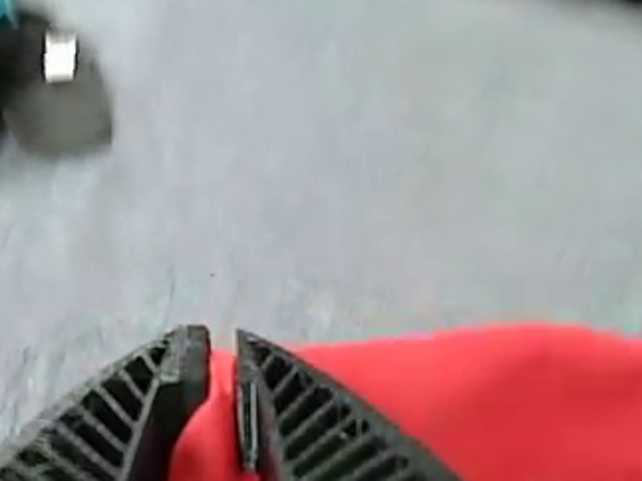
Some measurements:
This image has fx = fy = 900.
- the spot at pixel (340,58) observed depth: 46.5 cm
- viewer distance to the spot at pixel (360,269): 39.3 cm
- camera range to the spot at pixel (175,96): 43.6 cm
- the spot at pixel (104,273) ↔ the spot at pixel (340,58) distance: 17.4 cm
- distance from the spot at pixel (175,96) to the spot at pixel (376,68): 10.5 cm
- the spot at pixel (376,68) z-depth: 46.4 cm
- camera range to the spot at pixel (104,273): 37.4 cm
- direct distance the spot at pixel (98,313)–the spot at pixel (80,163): 8.0 cm
